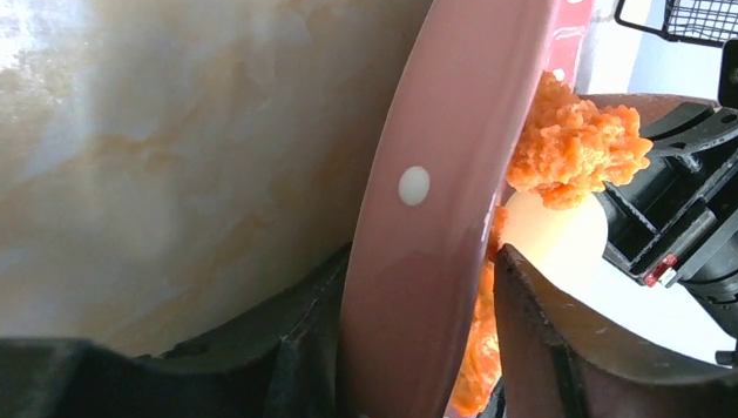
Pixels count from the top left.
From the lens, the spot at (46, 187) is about 0.076 m away.
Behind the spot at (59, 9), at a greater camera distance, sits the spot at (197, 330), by 0.041 m.
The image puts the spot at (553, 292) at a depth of 0.100 m.
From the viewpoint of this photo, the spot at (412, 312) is 0.102 m away.
